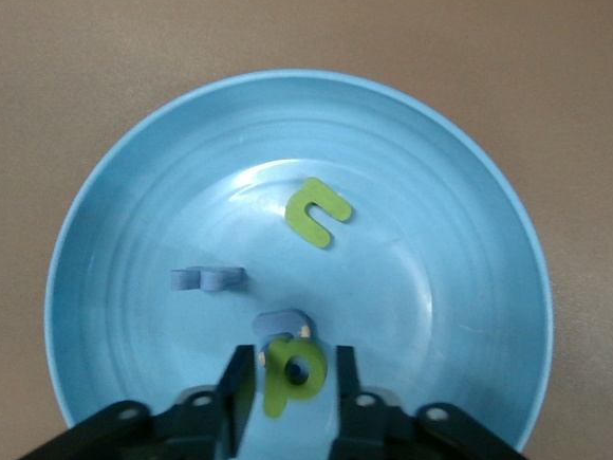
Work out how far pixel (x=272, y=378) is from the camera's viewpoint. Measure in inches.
About 6.2 inches from the camera.

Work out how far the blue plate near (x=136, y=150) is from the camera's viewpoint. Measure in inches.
About 6.5 inches from the camera.

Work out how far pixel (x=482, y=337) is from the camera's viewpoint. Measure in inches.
About 6.5 inches from the camera.

